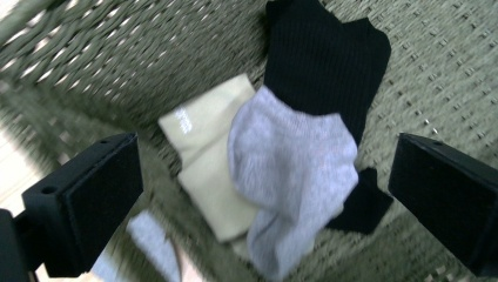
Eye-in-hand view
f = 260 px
<question>How wide does the hand have to open to take the grey sock near (293, 147)? Round it. Tell me briefly.</question>
<answer>The grey sock near (293, 147): about 8 cm.</answer>
<question>Need depth of the grey sock near (293, 147) from the camera. Round it. Answer in a sentence.</question>
<answer>It's roughly 15 cm from the lens.</answer>
